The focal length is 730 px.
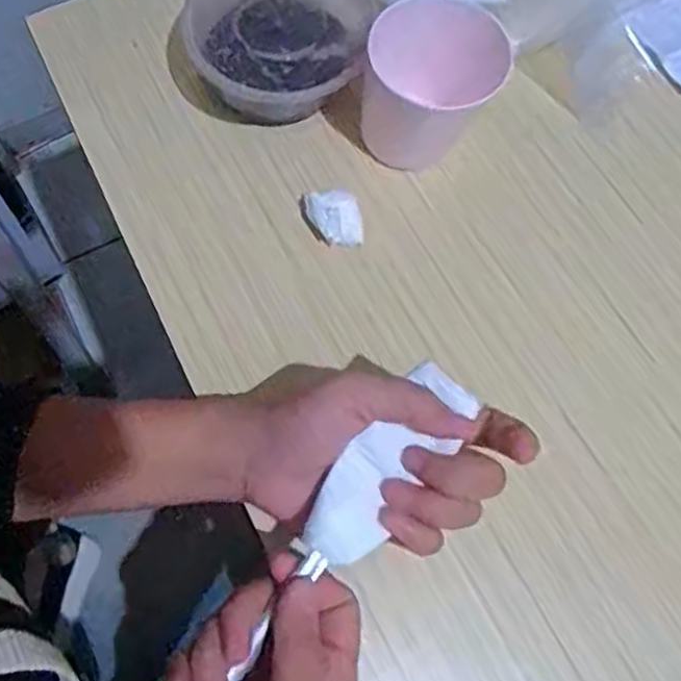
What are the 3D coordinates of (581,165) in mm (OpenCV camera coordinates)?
(143, -111, 474)

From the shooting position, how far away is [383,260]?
1.469 ft

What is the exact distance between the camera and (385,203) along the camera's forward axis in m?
0.45

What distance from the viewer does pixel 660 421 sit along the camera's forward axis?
17.71 inches

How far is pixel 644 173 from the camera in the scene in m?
0.49

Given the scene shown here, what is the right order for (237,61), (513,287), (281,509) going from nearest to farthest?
(281,509) < (237,61) < (513,287)

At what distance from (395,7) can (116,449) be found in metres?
0.28

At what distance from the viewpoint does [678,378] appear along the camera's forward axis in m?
0.46

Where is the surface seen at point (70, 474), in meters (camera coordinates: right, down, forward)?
(-0.134, 0.065, 0.349)

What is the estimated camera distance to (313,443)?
343mm

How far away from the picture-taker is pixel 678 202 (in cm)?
48.6

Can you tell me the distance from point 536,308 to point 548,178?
8.0cm

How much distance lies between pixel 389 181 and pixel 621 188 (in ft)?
0.47

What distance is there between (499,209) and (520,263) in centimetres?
3.5

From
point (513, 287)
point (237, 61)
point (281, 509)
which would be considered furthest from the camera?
point (513, 287)

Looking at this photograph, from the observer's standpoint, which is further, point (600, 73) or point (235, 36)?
point (600, 73)

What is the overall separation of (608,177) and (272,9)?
9.12 inches

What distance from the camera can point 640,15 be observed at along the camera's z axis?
0.51 metres

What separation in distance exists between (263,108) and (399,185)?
9.7 centimetres

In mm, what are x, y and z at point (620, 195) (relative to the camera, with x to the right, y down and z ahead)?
(166, -93, 480)

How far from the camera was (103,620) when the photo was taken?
488 millimetres

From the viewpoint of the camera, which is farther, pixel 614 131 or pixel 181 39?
pixel 614 131
